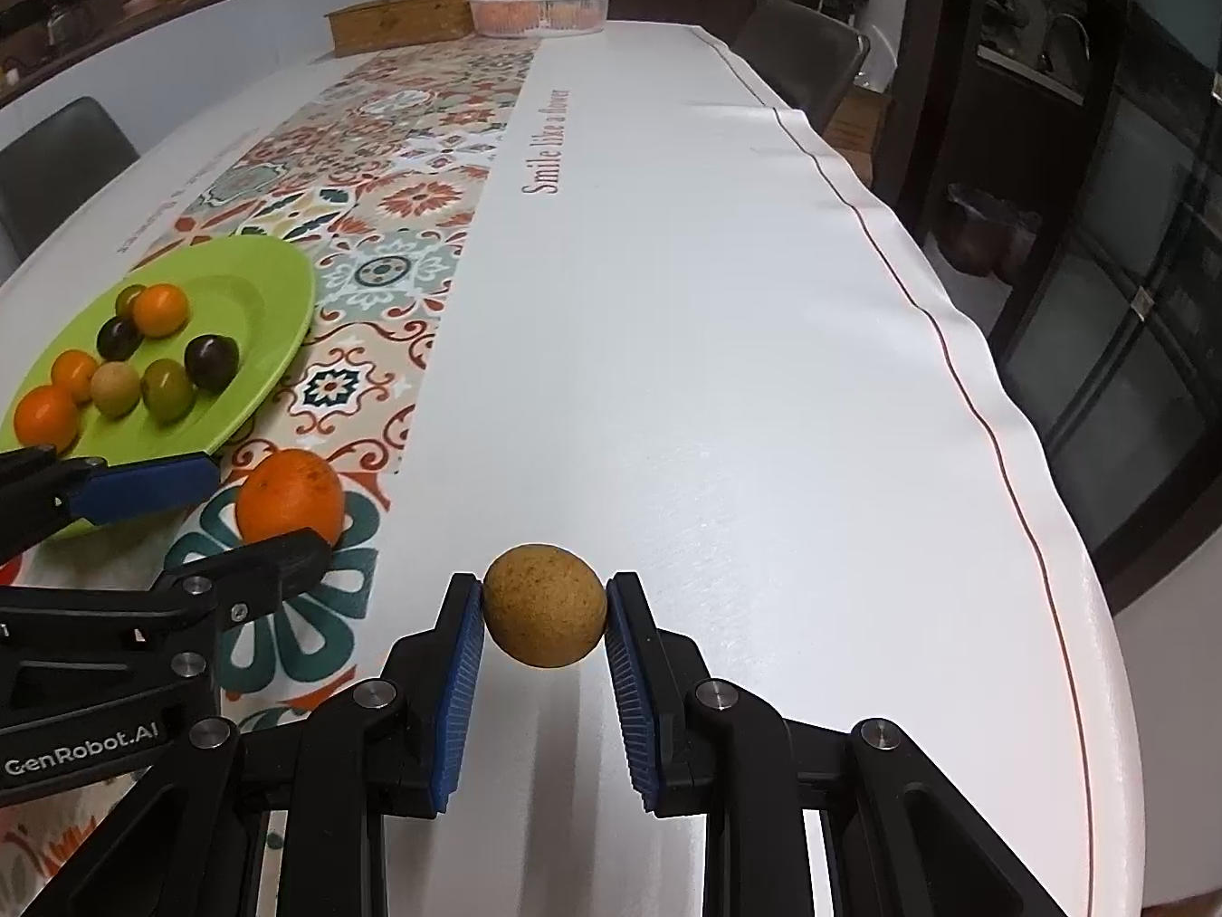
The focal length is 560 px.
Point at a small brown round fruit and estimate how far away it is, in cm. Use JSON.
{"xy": [543, 594], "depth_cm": 10.3}
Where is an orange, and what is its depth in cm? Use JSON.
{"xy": [291, 492], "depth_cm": 16.2}
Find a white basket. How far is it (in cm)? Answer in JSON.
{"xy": [513, 10], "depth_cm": 73.0}
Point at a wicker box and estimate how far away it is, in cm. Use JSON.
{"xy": [417, 18], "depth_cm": 76.7}
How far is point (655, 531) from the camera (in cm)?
18.5
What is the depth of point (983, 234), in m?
1.40
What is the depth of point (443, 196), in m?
0.35
